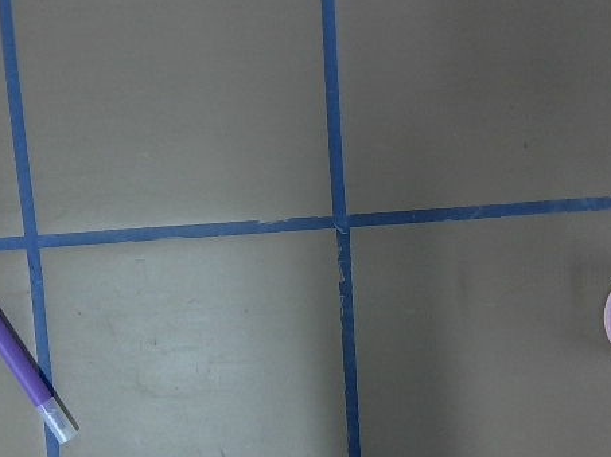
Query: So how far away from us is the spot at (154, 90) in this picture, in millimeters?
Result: 475 mm
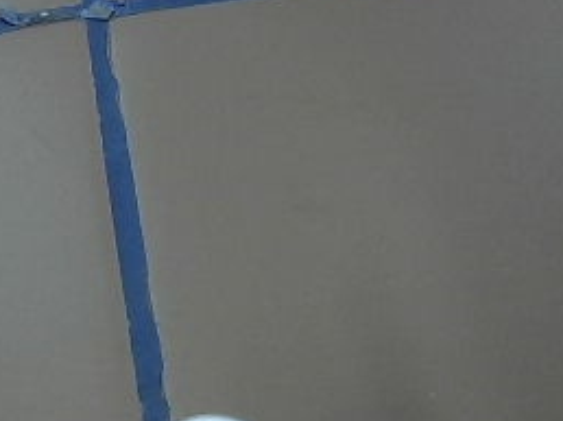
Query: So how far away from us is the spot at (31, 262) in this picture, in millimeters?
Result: 354 mm
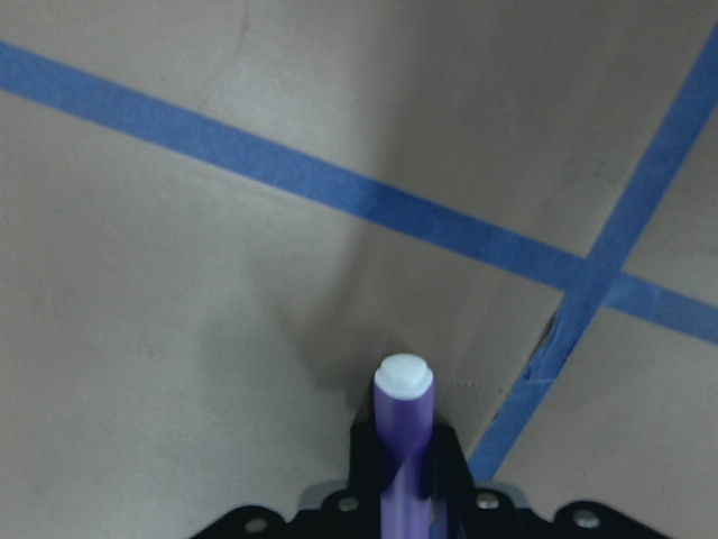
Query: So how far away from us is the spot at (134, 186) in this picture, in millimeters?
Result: 123 mm
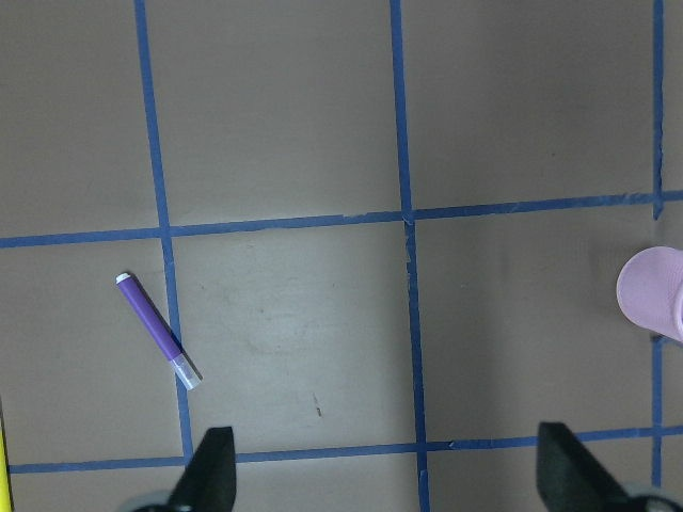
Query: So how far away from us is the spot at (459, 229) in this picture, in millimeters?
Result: 486 mm
